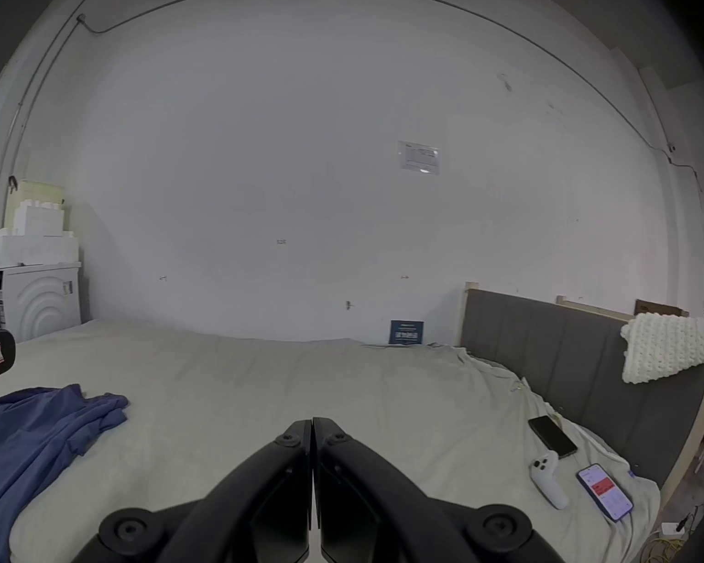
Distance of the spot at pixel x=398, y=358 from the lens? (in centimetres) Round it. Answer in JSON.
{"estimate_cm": 101}
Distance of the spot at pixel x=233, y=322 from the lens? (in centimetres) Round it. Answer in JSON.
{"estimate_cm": 118}
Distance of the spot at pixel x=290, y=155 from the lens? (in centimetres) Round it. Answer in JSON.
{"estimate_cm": 118}
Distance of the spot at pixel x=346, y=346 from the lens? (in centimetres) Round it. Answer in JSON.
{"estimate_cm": 112}
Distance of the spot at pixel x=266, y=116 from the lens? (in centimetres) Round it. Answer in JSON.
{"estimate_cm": 115}
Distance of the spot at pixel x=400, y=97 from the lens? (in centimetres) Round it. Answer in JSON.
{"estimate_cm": 124}
